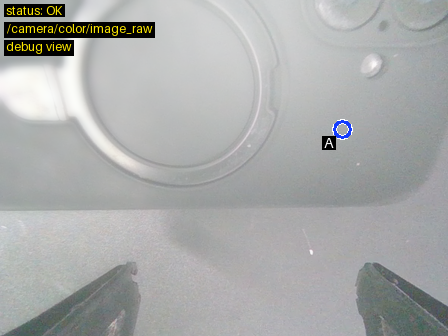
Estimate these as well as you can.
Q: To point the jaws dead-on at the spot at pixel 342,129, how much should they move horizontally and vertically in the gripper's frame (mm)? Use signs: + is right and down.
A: (+30, -44)
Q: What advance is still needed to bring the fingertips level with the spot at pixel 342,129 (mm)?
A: 20
